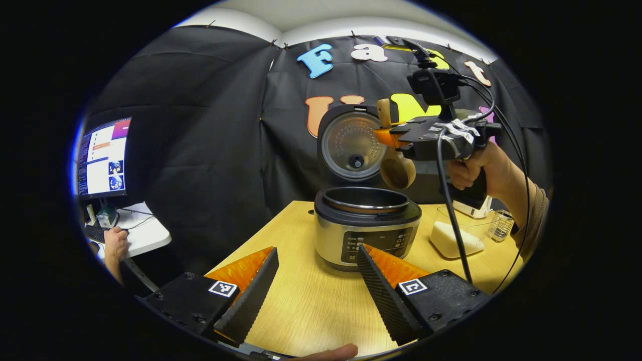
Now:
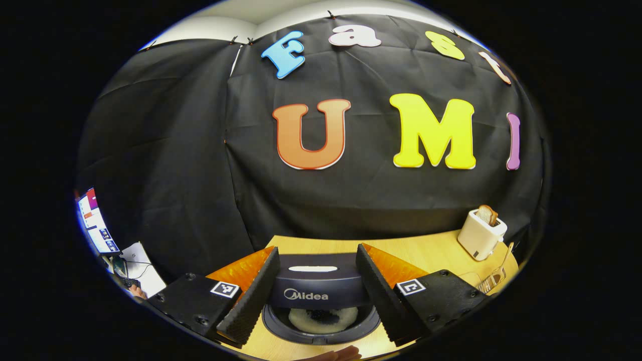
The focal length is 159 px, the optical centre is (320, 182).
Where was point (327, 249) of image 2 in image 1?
hidden
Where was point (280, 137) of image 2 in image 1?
[310, 118]
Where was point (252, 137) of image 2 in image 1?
[286, 117]
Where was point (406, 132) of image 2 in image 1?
[402, 118]
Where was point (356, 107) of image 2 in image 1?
[368, 101]
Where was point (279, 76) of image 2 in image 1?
[311, 76]
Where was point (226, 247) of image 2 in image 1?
[240, 214]
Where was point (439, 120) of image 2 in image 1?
[425, 111]
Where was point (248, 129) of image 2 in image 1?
[282, 111]
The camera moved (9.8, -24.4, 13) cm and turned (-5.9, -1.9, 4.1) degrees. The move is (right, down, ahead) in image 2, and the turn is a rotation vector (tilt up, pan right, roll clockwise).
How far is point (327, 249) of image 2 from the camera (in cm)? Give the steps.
Match in image 1: hidden, so can't triangulate
Depth by eye ≈ 56.5 cm
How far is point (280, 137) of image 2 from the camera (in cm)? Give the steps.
Match in image 1: (310, 118)
Lens distortion: too large to triangulate
Depth by eye ≈ 57.9 cm
